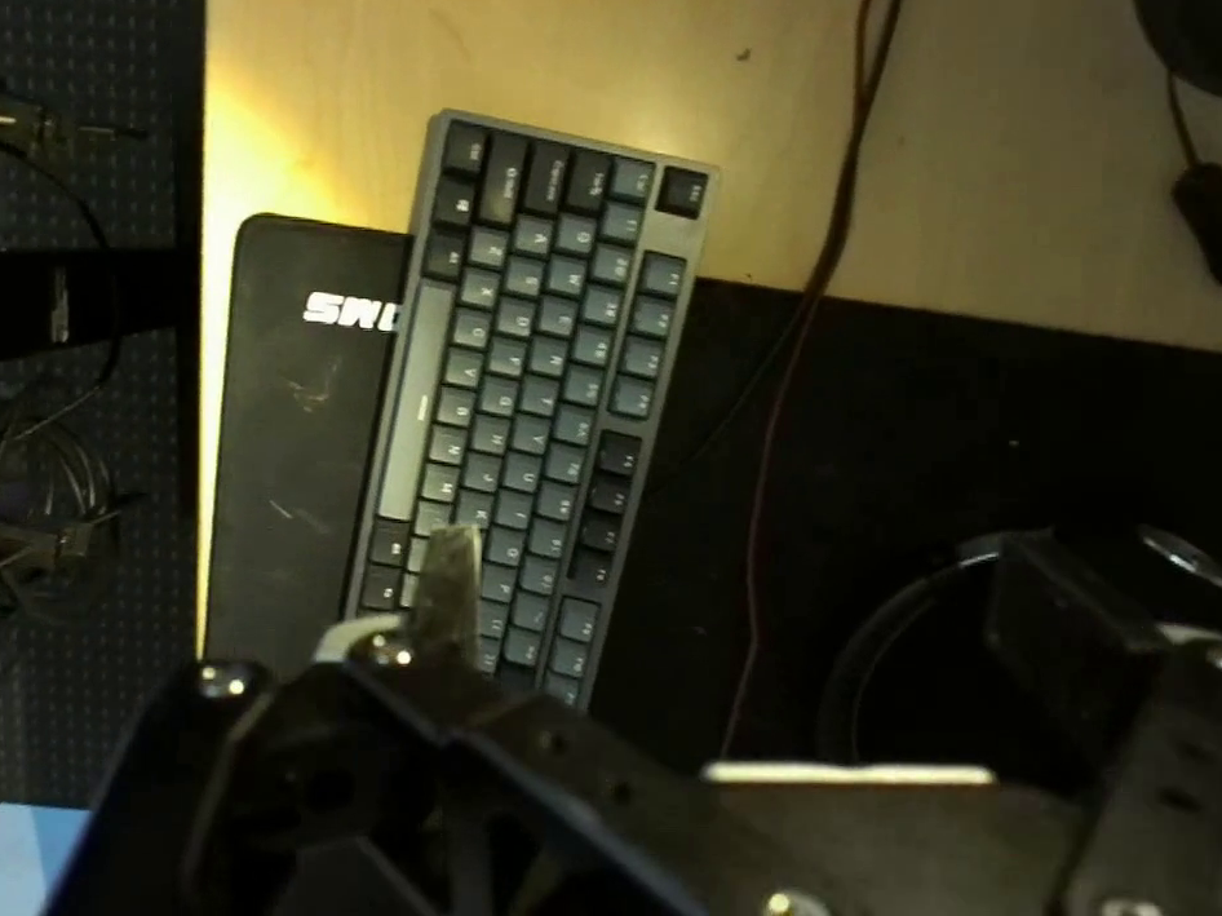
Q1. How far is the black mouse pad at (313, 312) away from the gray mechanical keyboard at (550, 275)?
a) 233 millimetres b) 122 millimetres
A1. b)

